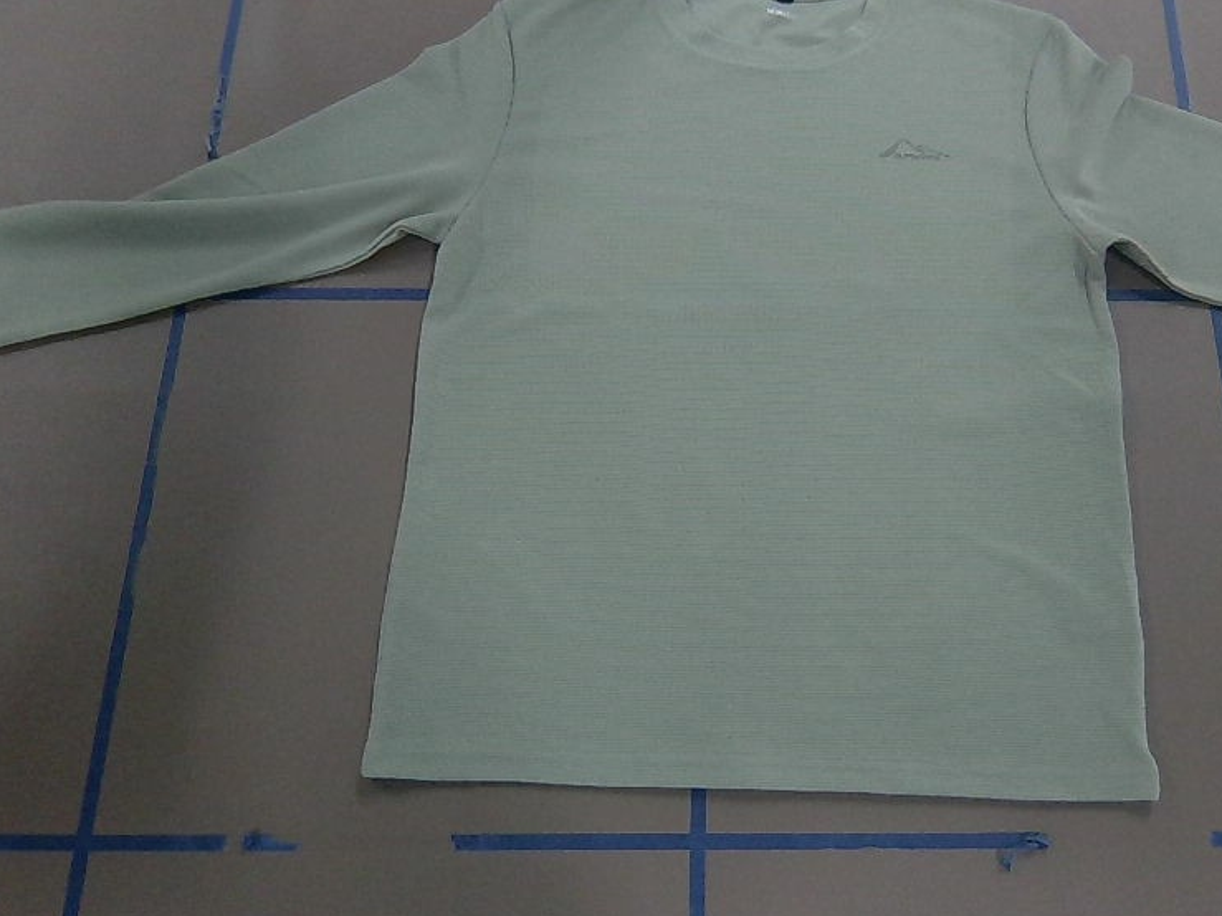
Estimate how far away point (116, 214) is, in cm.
89.5
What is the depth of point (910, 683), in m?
0.79
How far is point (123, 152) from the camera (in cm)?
93.7
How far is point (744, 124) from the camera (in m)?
0.95
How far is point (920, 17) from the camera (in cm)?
99.0
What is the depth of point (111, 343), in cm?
88.0
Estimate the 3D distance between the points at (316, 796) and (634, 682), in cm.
22.0
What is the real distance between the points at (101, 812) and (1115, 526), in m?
0.72
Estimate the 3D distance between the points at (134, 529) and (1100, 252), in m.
0.75
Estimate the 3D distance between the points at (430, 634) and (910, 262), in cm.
45.5
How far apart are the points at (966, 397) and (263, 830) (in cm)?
57.2
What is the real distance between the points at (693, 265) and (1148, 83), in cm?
41.8
